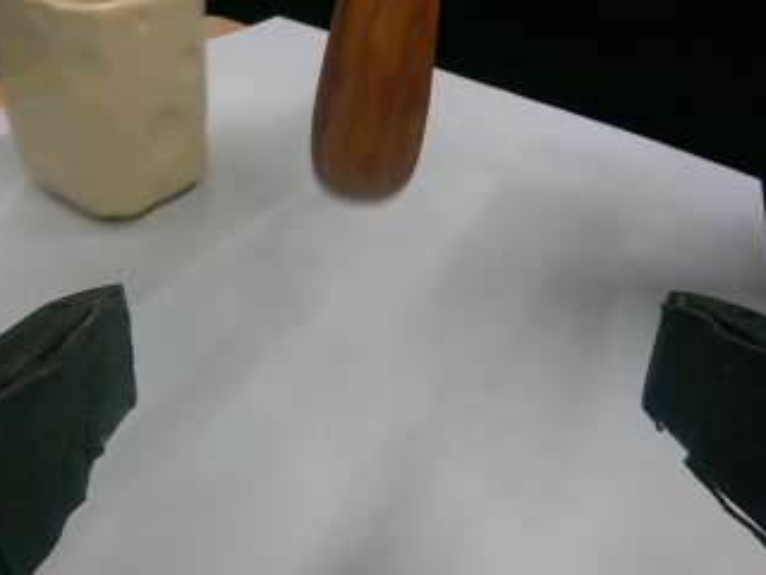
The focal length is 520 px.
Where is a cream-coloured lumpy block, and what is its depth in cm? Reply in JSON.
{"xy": [99, 61], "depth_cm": 22.2}
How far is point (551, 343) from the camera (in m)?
0.262
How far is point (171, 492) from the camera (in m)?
0.183
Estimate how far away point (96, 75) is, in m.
0.226
